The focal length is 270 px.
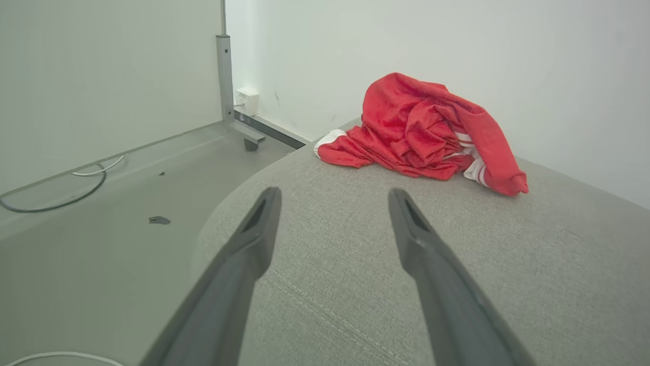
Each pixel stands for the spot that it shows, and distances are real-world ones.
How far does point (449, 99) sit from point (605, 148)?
51.4cm

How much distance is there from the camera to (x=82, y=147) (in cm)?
71.1

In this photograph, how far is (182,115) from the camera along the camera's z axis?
2.997 feet

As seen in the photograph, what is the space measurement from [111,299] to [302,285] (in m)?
0.49

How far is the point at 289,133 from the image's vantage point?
108.7 cm

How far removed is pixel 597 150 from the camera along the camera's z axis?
0.59 meters

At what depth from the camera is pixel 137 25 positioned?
698mm

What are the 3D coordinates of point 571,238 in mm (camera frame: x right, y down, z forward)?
(294, 66, 306)

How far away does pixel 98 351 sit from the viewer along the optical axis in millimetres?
426

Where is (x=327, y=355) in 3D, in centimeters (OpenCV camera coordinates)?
(0.2, 14.2, 21.5)

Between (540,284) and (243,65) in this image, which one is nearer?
(540,284)

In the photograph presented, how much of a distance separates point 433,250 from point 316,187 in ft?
0.92

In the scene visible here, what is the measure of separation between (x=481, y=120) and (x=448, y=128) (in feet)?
0.13

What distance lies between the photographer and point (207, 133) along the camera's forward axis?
114.5 centimetres

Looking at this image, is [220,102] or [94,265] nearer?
[94,265]

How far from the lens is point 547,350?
0.21 metres

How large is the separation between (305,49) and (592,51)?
742 millimetres

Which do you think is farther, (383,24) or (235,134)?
(235,134)

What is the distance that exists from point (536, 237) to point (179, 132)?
39.82 inches

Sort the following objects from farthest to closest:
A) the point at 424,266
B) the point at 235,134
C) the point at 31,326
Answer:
the point at 235,134, the point at 31,326, the point at 424,266

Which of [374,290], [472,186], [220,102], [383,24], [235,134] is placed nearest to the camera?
[374,290]

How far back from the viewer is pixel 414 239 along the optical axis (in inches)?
3.24

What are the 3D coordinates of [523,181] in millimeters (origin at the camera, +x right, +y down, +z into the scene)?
(257, -1, 340)
